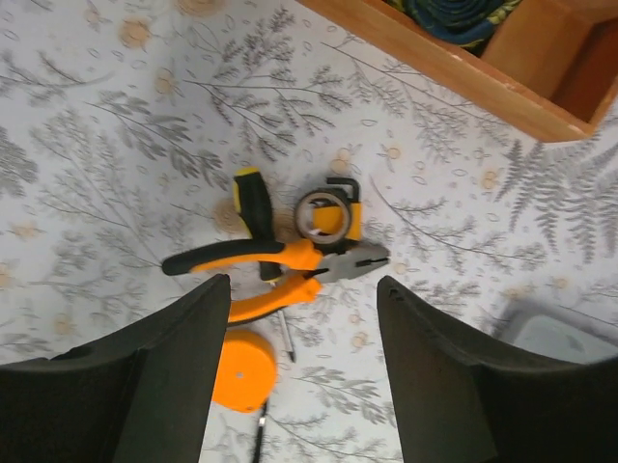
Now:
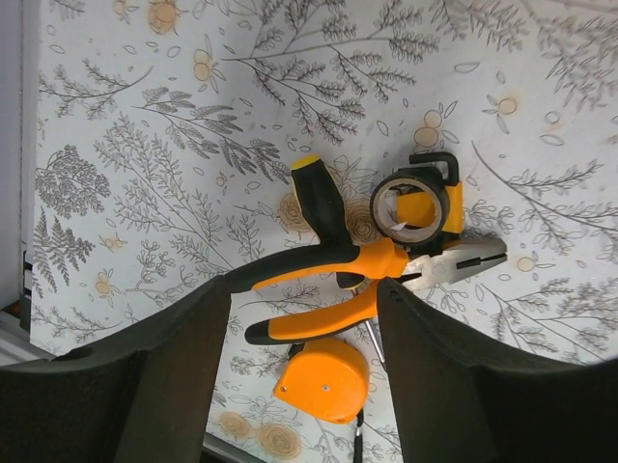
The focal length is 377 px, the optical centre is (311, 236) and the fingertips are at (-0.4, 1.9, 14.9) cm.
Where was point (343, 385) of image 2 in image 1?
[256, 373]
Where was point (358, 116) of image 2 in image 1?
[290, 144]
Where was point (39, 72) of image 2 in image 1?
out of view
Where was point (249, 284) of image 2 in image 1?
[187, 266]
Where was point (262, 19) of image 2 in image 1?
[223, 57]
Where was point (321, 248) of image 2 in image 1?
[254, 241]
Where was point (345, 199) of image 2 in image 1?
[272, 207]
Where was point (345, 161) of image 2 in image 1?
[275, 177]
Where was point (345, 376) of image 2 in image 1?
[259, 364]
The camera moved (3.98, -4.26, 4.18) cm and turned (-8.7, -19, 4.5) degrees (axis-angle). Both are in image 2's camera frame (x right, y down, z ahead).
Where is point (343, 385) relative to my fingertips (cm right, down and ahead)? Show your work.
Match in image 1: (256, 373)
Lens distortion: small
With the camera's turn undone = (256, 373) rotated by (8.7, 19, -4.5) degrees = (390, 311)
Shift in y = 311 - 385 = -74 px
Pixels from centre = 311 - 236 = 75 px
Depth = (focal length · move down - pixels from centre · move ahead) / shift = (377 · (-4.26) - 75 · 4.18) / (-74) = (-1606.02 - 313.5) / (-74) = -1919.52 / (-74) = 25.9 cm
Right of the camera = (x - centre x) · depth / focal length = (343 - 311) · 25.9 / 377 = 2.2 cm
Down from the camera = (y - centre y) · depth / focal length = (385 - 236) · 25.9 / 377 = 10.2 cm
Offset = (right, down, depth) - fingertips = (2.2, 10.2, 25.9) - (-0.4, 1.9, 14.9) = (2.6, 8.3, 11.0) cm
Would the fingertips close on that exact spot? no
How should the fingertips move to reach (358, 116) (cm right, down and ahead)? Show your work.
Match in image 1: (290, 144)
Lens distortion: small
With the camera's turn undone = (290, 144) rotated by (8.7, 19, -4.5) degrees = (410, 72)
Shift in x = 410 - 358 = 52 px
Pixels from centre = 410 - 311 = 99 px
Depth = (focal length · move right - pixels from centre · move ahead) / shift = (377 · 3.98 - 99 · 4.18) / 52 = (1500.46 - 413.82) / 52 = 1086.64 / 52 = 20.9 cm
Right of the camera = (x - centre x) · depth / focal length = (358 - 311) · 20.9 / 377 = 2.6 cm
Down from the camera = (y - centre y) · depth / focal length = (116 - 236) · 20.9 / 377 = -6.7 cm
Offset = (right, down, depth) - fingertips = (2.6, -6.7, 20.9) - (-0.4, 1.9, 14.9) = (3.0, -8.6, 6.0) cm
Would the fingertips close on that exact spot? no
